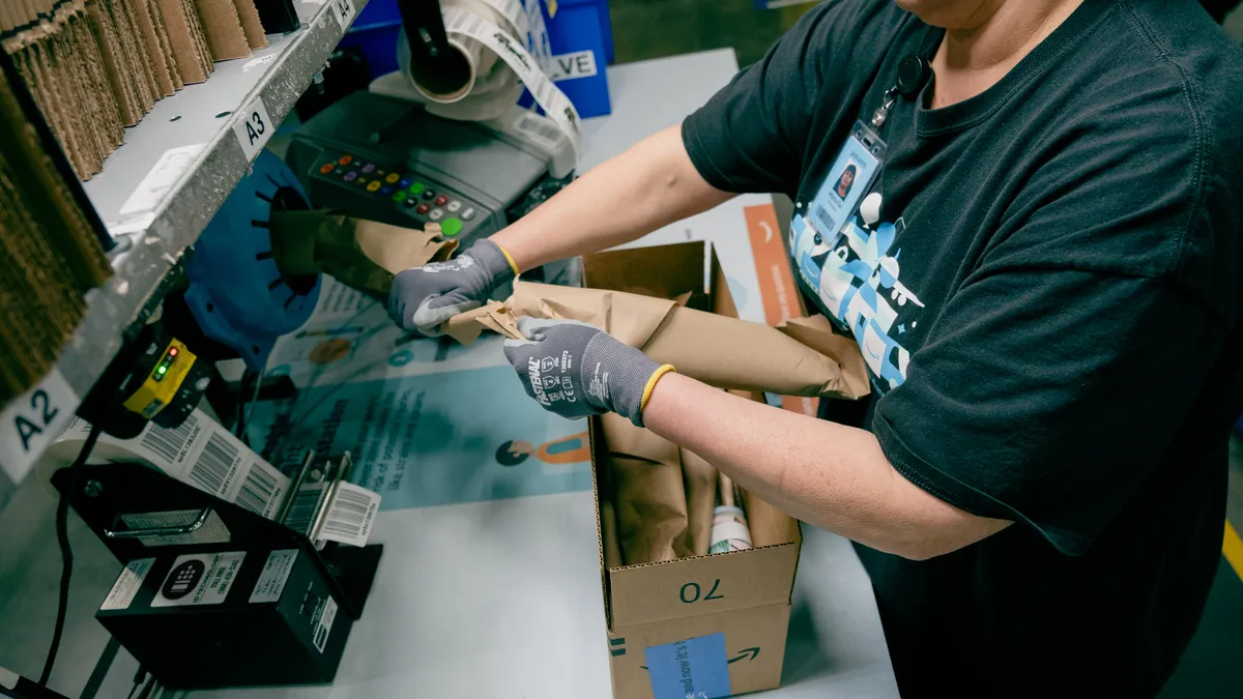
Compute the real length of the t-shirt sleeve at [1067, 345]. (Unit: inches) Looks like 11 inches.
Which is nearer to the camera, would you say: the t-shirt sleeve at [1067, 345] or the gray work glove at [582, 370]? The t-shirt sleeve sits closer.
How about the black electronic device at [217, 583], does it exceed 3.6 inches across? yes
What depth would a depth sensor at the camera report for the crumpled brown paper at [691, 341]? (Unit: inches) Estimated at 30 inches.
